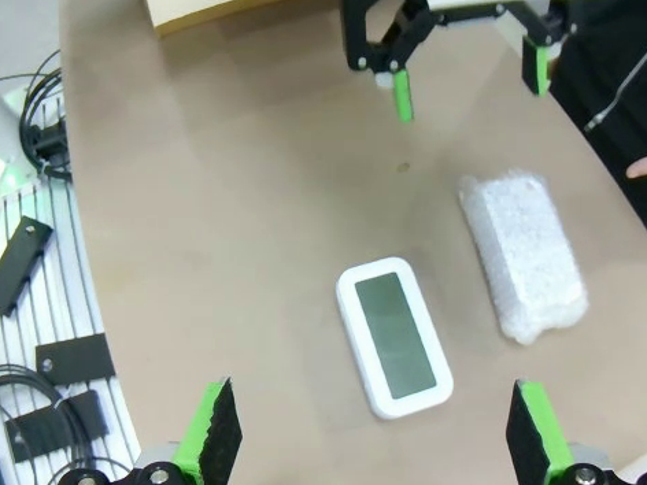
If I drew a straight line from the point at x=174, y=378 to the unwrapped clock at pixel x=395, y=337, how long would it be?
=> Looks like 0.210 meters.
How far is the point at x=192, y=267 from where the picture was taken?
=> It's roughly 0.493 meters from the lens.
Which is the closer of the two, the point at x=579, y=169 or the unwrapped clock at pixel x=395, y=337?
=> Going with the unwrapped clock at pixel x=395, y=337.
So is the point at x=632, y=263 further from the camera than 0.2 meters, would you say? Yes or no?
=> yes
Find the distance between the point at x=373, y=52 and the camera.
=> I'd say 0.273 meters.
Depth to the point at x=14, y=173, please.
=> Around 0.703 meters.
